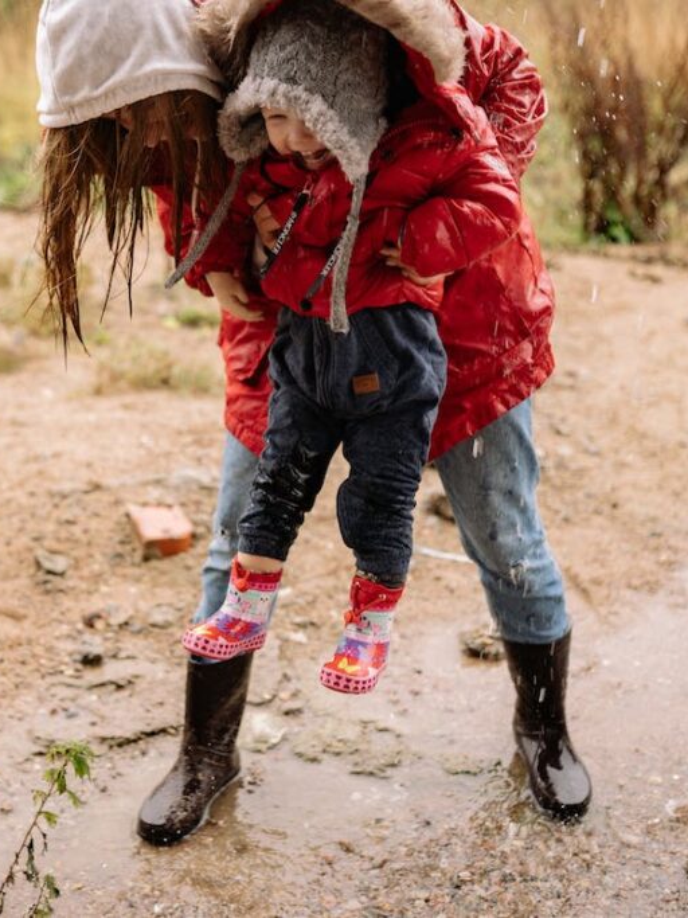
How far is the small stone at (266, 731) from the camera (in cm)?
297.7
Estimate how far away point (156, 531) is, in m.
3.71
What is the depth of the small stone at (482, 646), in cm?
326.4
